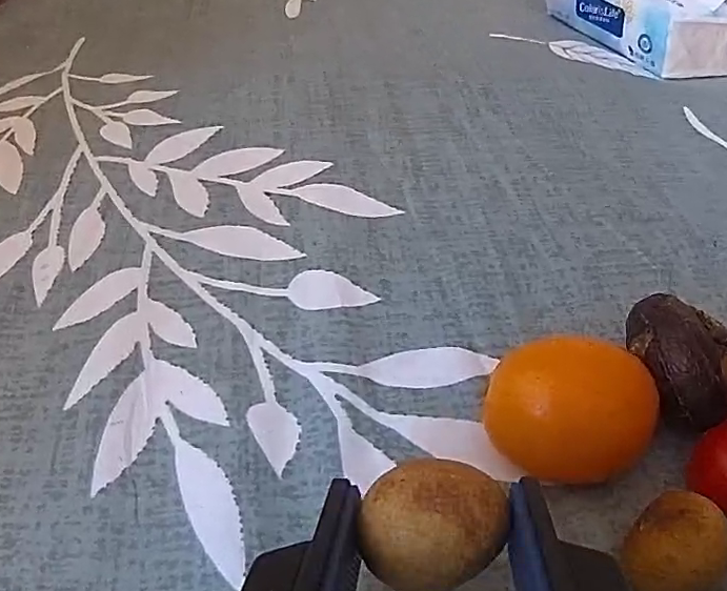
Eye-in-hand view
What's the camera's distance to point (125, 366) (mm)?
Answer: Around 182 mm.
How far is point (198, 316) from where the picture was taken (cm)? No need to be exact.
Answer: Around 20 cm.
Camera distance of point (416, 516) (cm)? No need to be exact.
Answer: Around 11 cm.
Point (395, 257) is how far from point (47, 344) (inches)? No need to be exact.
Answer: Around 5 in.
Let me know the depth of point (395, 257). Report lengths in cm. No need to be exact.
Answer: Around 22 cm.
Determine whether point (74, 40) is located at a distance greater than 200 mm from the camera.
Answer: Yes.
